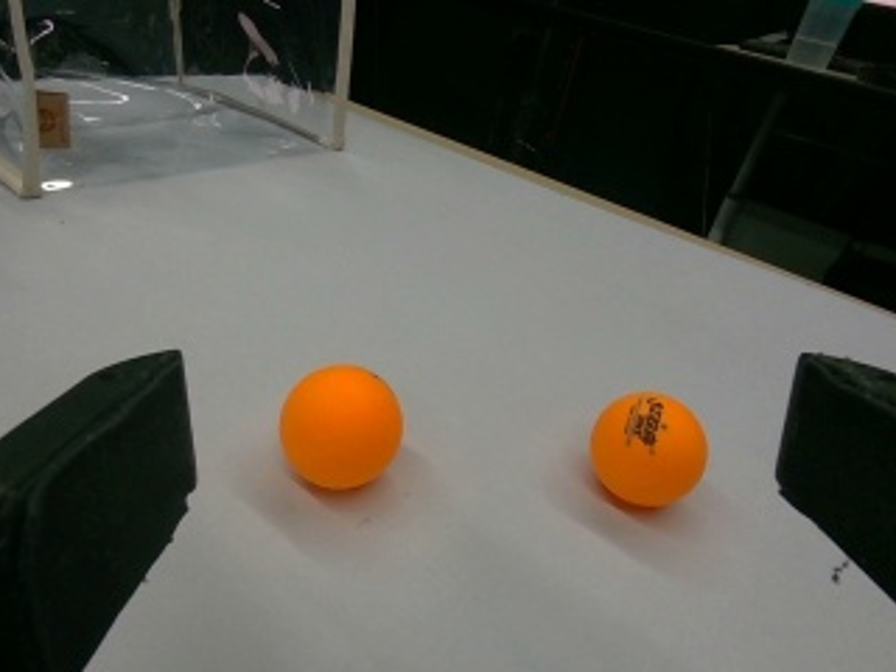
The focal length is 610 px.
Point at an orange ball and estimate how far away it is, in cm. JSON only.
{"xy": [340, 427], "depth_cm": 18.3}
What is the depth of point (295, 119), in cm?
49.4
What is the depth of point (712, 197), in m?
1.684
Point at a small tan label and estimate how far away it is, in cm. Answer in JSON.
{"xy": [51, 102], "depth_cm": 32.9}
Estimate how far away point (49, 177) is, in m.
0.363
